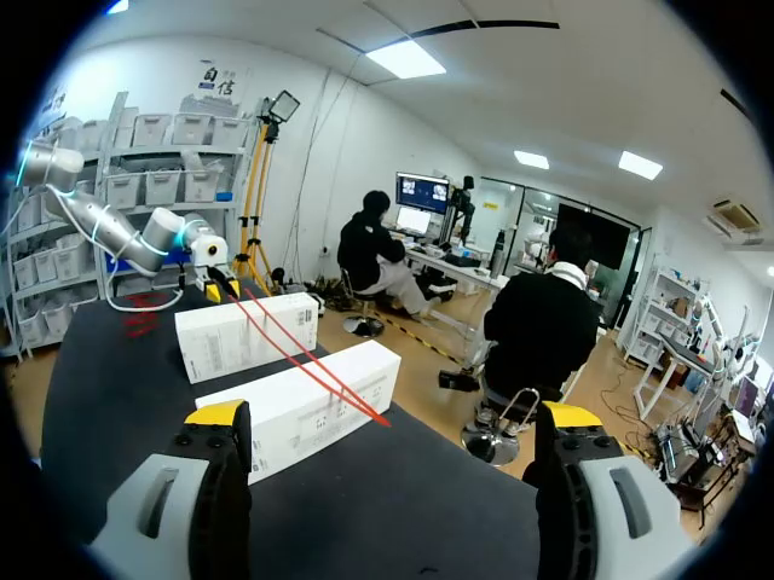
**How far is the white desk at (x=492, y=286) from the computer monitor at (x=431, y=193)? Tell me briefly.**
The distance from the white desk at (x=492, y=286) to the computer monitor at (x=431, y=193) is 119.0 centimeters.

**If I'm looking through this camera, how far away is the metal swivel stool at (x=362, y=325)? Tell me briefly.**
The metal swivel stool at (x=362, y=325) has a depth from the camera of 210.2 centimeters.

